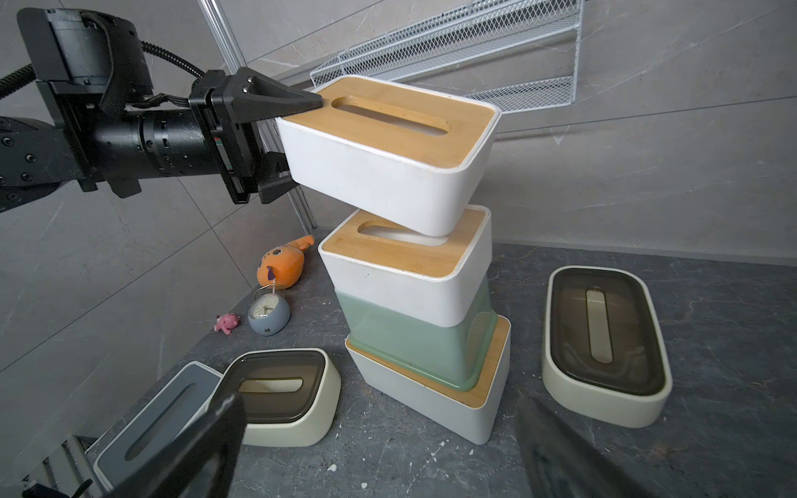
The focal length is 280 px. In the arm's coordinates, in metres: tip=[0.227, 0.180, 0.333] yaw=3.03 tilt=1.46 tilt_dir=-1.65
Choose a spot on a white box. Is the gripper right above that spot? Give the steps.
White box: pixel (372, 275)
Where the gripper would land: below the picture
Error right in the picture ≈ -0.038 m
Error up in the picture ≈ 0.183 m
Picture right, in the arm's axes = (cos(yaw), sin(yaw)) = (cos(3.03), sin(3.03)) = (-0.994, 0.111)
Picture up, in the arm's axes = (-sin(yaw), cos(yaw)) = (-0.111, -0.994)
Move = error right × picture right + error up × picture up = -0.038 × (-0.994, 0.111) + 0.183 × (-0.111, -0.994) = (0.017, -0.186) m
Goal = tip + move = (0.227, 0.180) + (0.017, -0.186) = (0.244, -0.006) m
Length of the move = √(0.017² + (-0.186)²) = 0.187 m
Lined up (within 0.02 m)? 0.187 ≥ 0.02, so no
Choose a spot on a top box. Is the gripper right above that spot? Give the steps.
Top box: pixel (391, 149)
Where the gripper would land: below the picture
Error right in the picture ≈ 0.013 m
Error up in the picture ≈ 0.158 m
Picture right, in the arm's axes = (cos(yaw), sin(yaw)) = (cos(3.03), sin(3.03)) = (-0.994, 0.111)
Picture up, in the arm's axes = (-sin(yaw), cos(yaw)) = (-0.111, -0.994)
Move = error right × picture right + error up × picture up = 0.013 × (-0.994, 0.111) + 0.158 × (-0.111, -0.994) = (-0.030, -0.156) m
Goal = tip + move = (0.227, 0.180) + (-0.030, -0.156) = (0.197, 0.024) m
Length of the move = √((-0.030)² + (-0.156)²) = 0.159 m
Lined up (within 0.02 m)? 0.159 ≥ 0.02, so no
